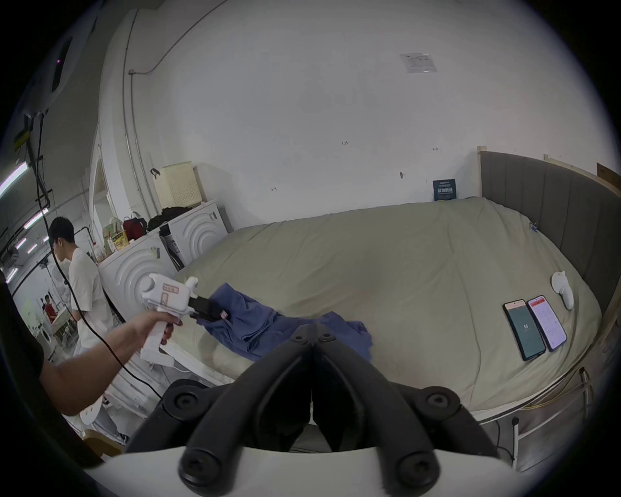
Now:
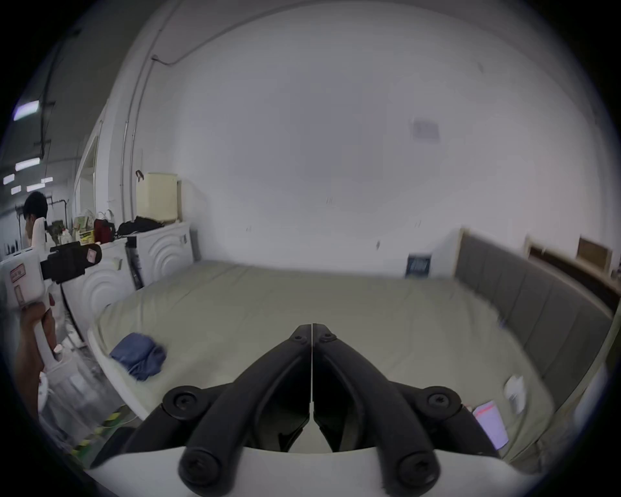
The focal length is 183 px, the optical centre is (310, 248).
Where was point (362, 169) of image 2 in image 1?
[368, 107]
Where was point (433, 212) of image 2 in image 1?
[446, 136]
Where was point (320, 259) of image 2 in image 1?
[348, 200]
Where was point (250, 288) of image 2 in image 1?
[287, 237]
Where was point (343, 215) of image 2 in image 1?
[361, 153]
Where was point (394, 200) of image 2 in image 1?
[406, 130]
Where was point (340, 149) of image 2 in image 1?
[342, 93]
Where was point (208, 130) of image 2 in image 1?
[209, 112]
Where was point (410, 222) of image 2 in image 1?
[427, 148]
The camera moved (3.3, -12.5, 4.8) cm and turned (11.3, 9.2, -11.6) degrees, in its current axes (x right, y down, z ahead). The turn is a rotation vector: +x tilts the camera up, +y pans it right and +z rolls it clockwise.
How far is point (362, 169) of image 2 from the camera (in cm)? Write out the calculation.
In image 1: (368, 107)
Lens distortion: too large to triangulate
Estimated depth ≈ 110.2 cm
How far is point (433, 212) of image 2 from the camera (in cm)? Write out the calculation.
In image 1: (446, 136)
Lens distortion: too large to triangulate
Estimated depth ≈ 104.2 cm
